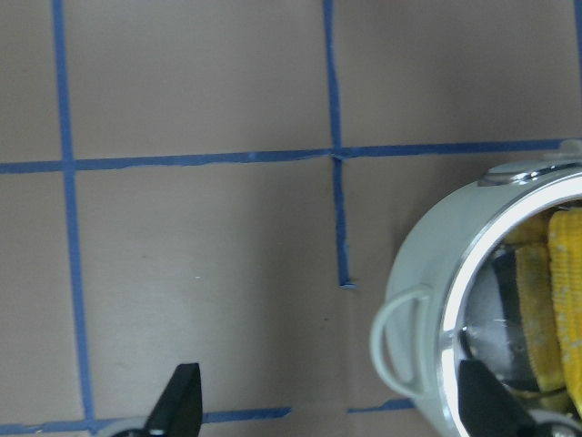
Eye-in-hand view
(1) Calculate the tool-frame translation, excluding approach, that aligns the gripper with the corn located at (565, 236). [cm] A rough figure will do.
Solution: right by 19 centimetres / up by 3 centimetres
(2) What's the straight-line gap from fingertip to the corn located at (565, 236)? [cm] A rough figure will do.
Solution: 25 centimetres
